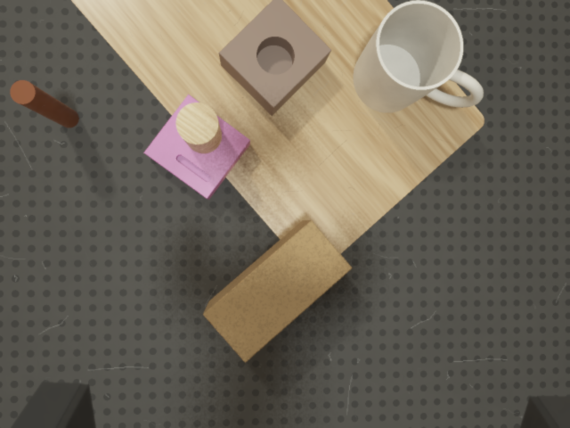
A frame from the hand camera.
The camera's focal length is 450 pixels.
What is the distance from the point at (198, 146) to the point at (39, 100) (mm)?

122 millimetres

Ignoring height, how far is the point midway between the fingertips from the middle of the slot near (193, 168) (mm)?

118 millimetres

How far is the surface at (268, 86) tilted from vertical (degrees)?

90 degrees

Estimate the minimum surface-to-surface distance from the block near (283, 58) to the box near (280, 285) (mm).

104 millimetres

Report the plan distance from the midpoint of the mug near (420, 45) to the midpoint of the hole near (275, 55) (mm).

113 millimetres

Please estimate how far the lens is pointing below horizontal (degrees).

85 degrees

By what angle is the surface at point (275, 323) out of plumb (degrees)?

90 degrees

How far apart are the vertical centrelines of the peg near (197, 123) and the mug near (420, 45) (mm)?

188 millimetres

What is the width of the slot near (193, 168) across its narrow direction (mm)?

7 millimetres

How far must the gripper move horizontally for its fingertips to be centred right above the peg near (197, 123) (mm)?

140 millimetres

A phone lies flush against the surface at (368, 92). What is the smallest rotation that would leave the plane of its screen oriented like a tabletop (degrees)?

88 degrees

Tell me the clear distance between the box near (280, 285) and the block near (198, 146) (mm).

73 millimetres

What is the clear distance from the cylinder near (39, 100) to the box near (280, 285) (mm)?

206 millimetres

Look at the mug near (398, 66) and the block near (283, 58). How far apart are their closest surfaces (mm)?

28 millimetres

